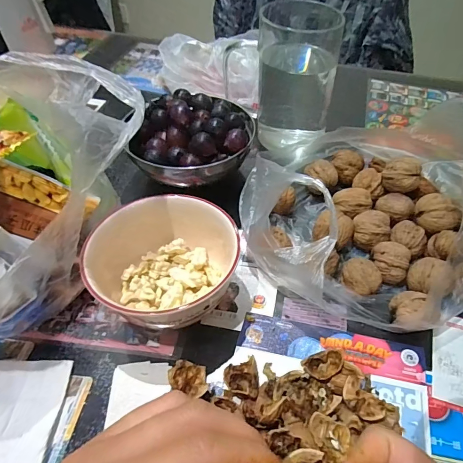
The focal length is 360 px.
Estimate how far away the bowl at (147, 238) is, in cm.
30.5
